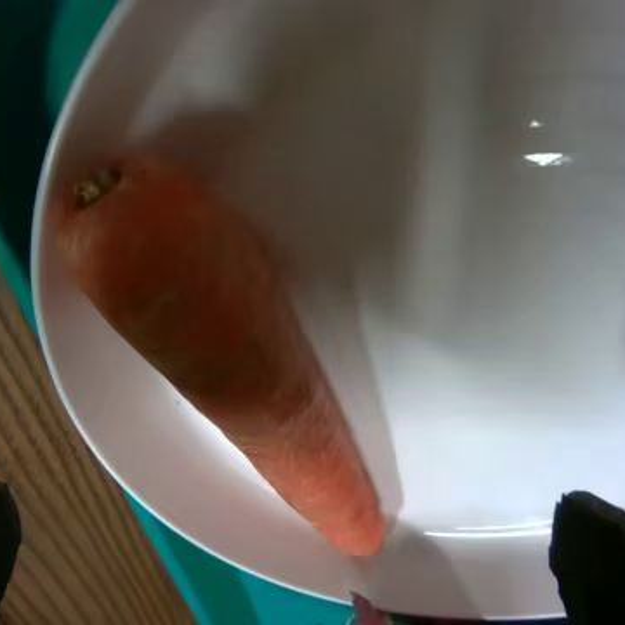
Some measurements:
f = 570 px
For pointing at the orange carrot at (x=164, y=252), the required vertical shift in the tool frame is up.
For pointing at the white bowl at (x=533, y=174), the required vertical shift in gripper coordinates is up.
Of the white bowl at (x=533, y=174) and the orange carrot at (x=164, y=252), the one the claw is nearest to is the orange carrot.
